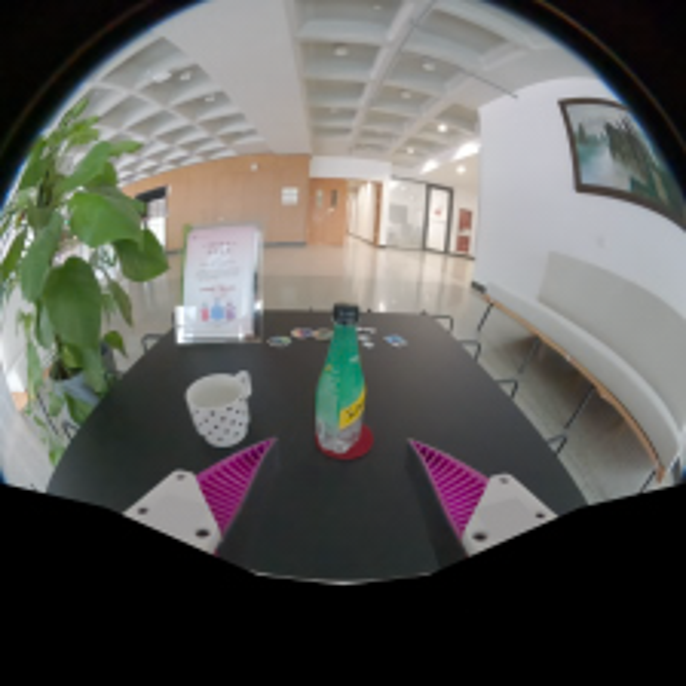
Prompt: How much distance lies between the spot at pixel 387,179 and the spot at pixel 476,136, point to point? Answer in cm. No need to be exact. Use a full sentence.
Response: The distance of the spot at pixel 387,179 from the spot at pixel 476,136 is about 285 centimetres.

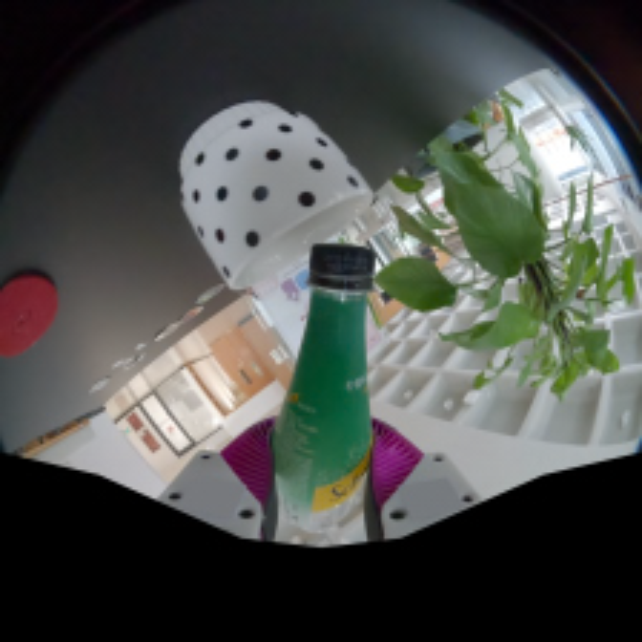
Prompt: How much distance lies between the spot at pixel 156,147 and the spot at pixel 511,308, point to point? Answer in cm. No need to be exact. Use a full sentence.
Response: The distance of the spot at pixel 156,147 from the spot at pixel 511,308 is about 54 centimetres.

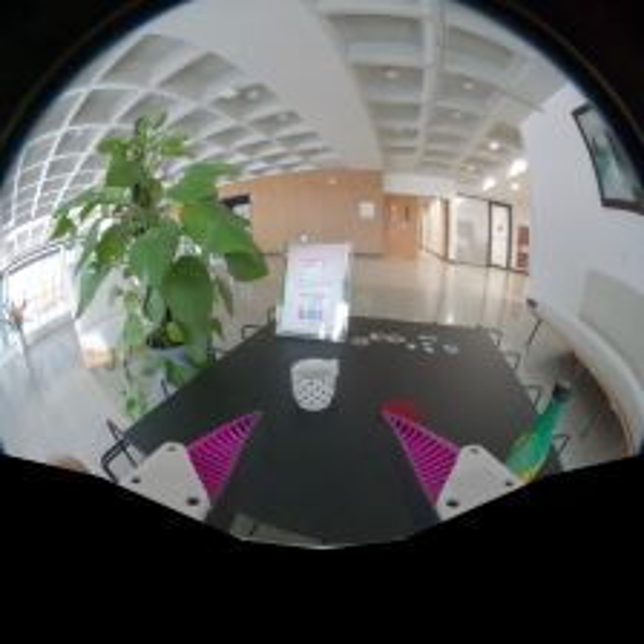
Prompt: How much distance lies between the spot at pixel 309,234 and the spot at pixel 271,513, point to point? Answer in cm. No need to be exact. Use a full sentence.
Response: The distance of the spot at pixel 309,234 from the spot at pixel 271,513 is about 741 centimetres.

